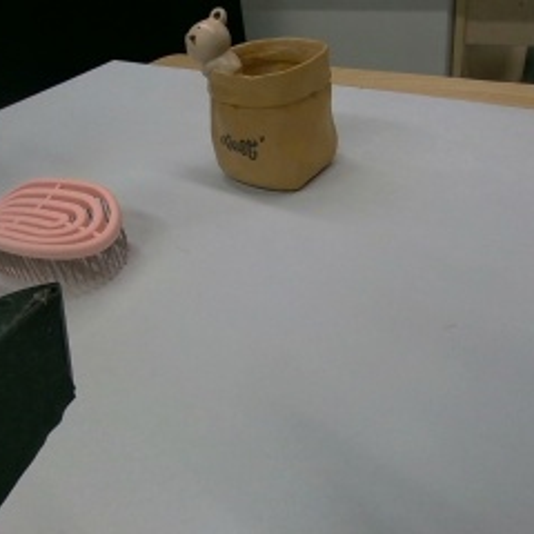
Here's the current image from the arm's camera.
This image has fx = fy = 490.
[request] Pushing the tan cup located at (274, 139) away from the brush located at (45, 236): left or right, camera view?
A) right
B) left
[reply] A) right
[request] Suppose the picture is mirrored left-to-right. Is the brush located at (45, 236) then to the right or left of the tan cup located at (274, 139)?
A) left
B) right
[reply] B) right
